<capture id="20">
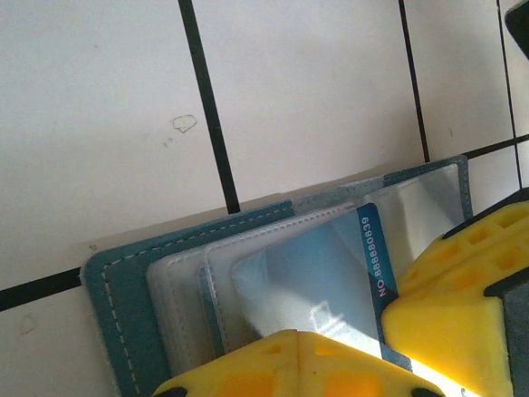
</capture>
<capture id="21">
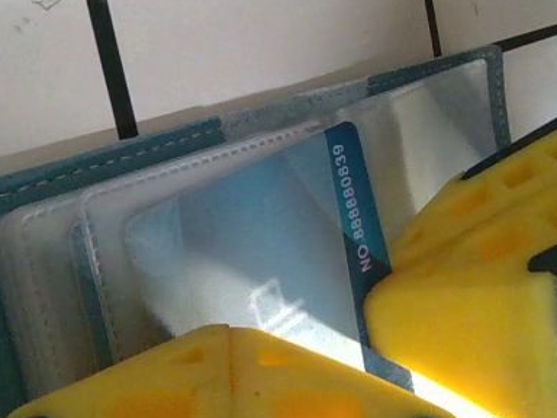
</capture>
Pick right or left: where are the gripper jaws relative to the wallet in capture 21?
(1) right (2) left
1
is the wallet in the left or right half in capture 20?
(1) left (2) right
1
